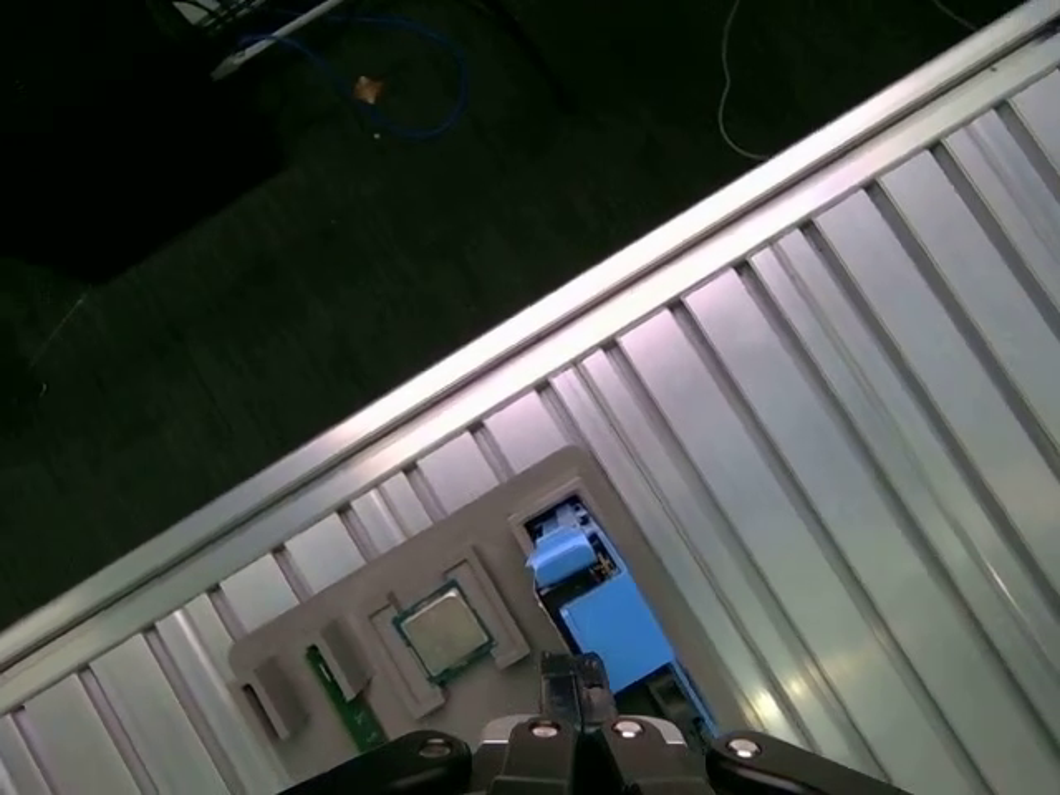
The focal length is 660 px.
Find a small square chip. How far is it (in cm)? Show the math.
Location: (443, 630)
Opposite edges: (423, 600), (465, 667)
Span in the image = √((465 − 423)² + (667 − 600)²) = 79 px
Real span ≈ 3.7 cm
Depth = focal length × real span ÷ span in the image = 660 × 3.7 ÷ 79 = 30.9 cm
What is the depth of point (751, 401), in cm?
32.8
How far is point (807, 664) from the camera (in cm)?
32.1
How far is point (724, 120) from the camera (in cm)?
115.8
